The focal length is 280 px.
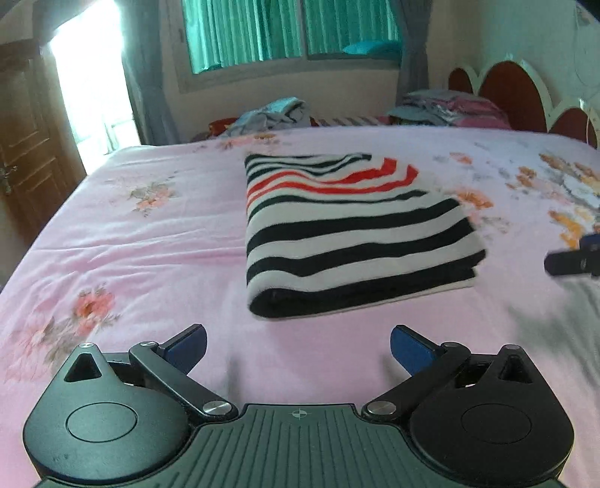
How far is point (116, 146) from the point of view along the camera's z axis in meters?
2.727

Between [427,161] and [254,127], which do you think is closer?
[427,161]

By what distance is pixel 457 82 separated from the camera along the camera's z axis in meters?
1.551

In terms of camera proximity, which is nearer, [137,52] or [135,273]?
[135,273]

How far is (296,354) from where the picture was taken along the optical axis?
0.670 feet

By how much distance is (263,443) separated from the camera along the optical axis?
0.163ft

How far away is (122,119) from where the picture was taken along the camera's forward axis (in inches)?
101.75

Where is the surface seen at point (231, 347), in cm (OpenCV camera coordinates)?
(-5.2, 7.0, 21.1)

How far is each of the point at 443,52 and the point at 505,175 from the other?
1.960 m

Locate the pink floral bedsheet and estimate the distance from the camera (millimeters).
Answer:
[150, 240], 319 millimeters

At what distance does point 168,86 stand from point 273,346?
198.1 centimetres

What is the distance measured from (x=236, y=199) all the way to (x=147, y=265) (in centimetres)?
15.3

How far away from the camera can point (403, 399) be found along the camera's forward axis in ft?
0.213

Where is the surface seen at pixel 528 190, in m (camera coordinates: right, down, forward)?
(0.440, -0.132, 0.380)

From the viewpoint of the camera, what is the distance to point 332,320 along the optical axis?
0.226 meters

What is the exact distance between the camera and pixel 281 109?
4.605ft

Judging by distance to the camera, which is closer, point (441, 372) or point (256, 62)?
point (441, 372)

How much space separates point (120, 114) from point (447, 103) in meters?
3.389
